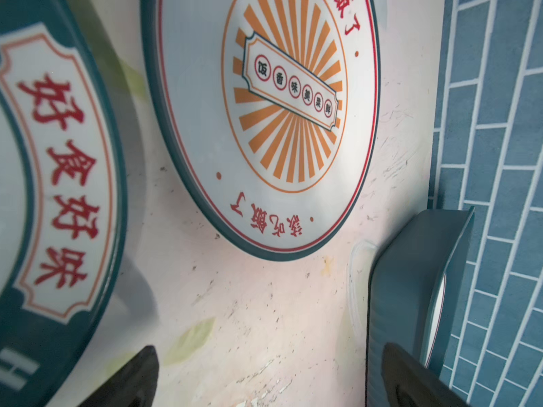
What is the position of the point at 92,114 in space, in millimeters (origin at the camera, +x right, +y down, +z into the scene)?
(-56, -26, 73)

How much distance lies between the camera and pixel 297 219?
6.23 inches

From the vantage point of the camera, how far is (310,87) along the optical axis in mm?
158

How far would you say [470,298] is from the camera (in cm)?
48.4

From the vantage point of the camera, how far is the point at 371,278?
11.60 inches

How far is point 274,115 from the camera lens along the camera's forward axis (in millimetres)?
138

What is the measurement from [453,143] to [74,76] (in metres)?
0.504

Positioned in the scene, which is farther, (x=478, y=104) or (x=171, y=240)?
(x=478, y=104)

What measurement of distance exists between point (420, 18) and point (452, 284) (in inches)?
15.57

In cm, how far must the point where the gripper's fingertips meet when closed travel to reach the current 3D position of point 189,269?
5.4

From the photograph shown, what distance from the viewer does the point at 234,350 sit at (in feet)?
0.468

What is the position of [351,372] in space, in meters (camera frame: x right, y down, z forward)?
(0.109, 0.217, 0.298)

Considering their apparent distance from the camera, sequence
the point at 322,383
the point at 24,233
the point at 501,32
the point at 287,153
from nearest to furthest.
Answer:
the point at 24,233 < the point at 287,153 < the point at 322,383 < the point at 501,32

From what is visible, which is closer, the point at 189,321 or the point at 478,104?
the point at 189,321

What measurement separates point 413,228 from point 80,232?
1.199 feet

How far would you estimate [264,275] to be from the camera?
0.505 ft

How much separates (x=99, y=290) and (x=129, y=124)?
2.28 inches

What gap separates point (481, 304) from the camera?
0.471 m

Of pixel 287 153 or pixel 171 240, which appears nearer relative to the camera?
pixel 171 240

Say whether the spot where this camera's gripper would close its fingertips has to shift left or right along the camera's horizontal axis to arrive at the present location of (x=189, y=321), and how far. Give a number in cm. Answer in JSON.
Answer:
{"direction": "left", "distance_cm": 4.2}

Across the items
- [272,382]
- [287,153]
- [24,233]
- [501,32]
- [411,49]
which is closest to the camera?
[24,233]

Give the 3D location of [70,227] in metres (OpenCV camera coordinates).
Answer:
(-0.064, 0.007, 0.071)

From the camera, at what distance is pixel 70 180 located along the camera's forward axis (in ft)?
0.231

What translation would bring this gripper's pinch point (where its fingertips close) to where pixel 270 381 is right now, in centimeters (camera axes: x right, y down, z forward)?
(0.2, 7.6, 8.5)

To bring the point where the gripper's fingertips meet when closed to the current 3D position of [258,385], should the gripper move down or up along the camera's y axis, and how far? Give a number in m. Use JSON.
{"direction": "down", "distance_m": 0.072}

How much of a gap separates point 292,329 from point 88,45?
0.199 m

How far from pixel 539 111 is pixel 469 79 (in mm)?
95
